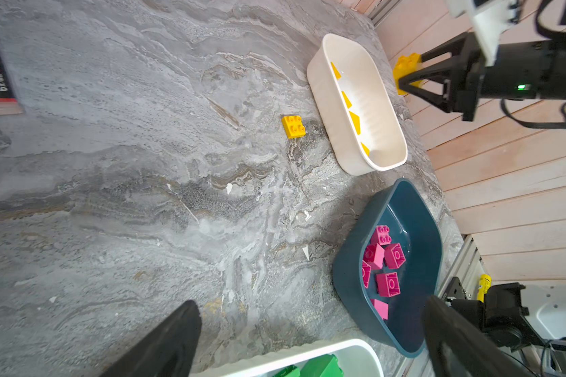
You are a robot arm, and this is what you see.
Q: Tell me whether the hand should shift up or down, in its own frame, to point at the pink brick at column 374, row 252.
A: down
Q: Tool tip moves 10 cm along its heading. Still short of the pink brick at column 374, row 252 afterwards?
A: yes
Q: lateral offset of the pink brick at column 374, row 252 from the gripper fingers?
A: 10.4 cm right
